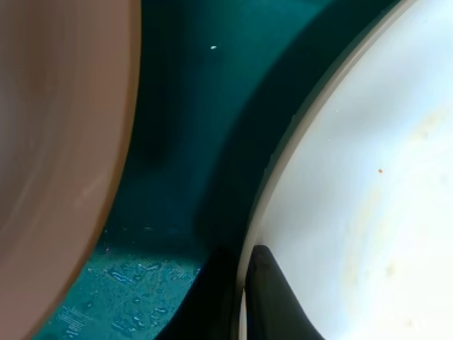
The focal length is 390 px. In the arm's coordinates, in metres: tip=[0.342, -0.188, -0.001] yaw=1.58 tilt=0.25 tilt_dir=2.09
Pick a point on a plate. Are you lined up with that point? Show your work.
Plate: pixel (452, 161)
Where the gripper would land: (235, 260)
Gap right in the picture ≈ 0.059 m
Gap up in the picture ≈ 0.021 m
Picture right, in the arm's axes = (cos(yaw), sin(yaw)) = (cos(1.58), sin(1.58)) = (-0.009, 1.000)
Picture up, in the arm's axes = (-sin(yaw), cos(yaw)) = (-1.000, -0.009)
Move = gap right × picture right + gap up × picture up = 0.059 × (-0.009, 1.000) + 0.021 × (-1.000, -0.009) = (-0.022, 0.059) m
New position = tip + move = (0.342, -0.188) + (-0.022, 0.059) = (0.320, -0.129) m
Distance to move = √((-0.022)² + 0.059²) = 0.063 m
Lined up (within 0.02 m)? 0.063 ≥ 0.02, so no
